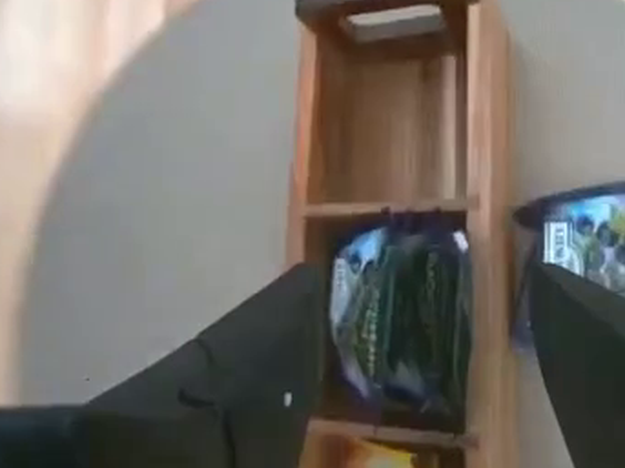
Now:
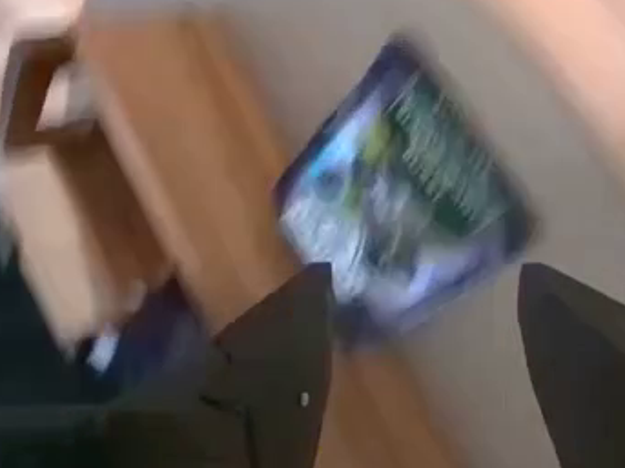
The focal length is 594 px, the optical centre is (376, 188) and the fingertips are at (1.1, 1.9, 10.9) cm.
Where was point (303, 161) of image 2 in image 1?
[562, 195]
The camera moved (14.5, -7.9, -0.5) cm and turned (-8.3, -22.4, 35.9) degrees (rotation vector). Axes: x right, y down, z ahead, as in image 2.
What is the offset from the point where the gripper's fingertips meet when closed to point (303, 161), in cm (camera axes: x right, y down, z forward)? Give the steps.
Match in image 1: (562, 195)
Lens distortion: small
Corrected for the turn = (562, 195) rotated by (8.3, 22.4, -35.9) degrees = (789, -118)
Parallax in x = 789 − 303 = 486 px
Pixels from centre = 789 − 376 = 413 px
Depth = (focal length × move right − pixels from centre × move ahead) / parallax = (594 × 14.5 − 413 × (-0.5)) / 486 = (8613 − (-206.5)) / 486 = 8819.5 / 486 = 18.1 cm
Right of the camera = (x − centre x) × depth / focal length = (303 − 376) × 18.1 / 594 = -2.2 cm
Down from the camera = (y − centre y) × depth / focal length = (161 − 188) × 18.1 / 594 = -0.8 cm
Offset = (right, down, depth) − fingertips = (-2.2, -0.8, 18.1) − (1.1, 1.9, 10.9) = (-3.3, -2.7, 7.2) cm
Between the fingers? no
